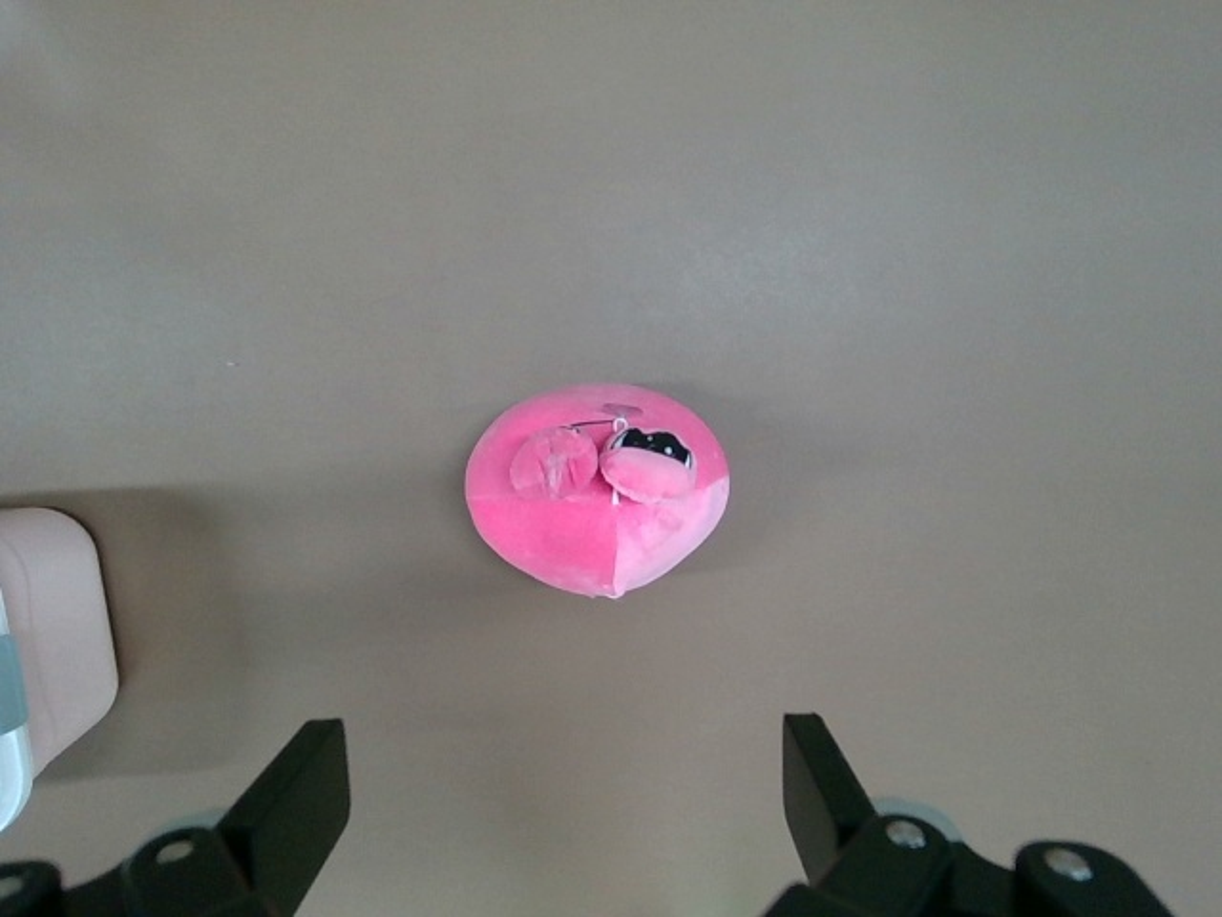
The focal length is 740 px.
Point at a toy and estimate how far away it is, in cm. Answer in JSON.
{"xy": [598, 490], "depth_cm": 44.8}
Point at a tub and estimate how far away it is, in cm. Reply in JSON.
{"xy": [54, 631], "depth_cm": 54.4}
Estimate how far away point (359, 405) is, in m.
0.603
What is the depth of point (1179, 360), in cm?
58.3
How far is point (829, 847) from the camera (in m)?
0.122
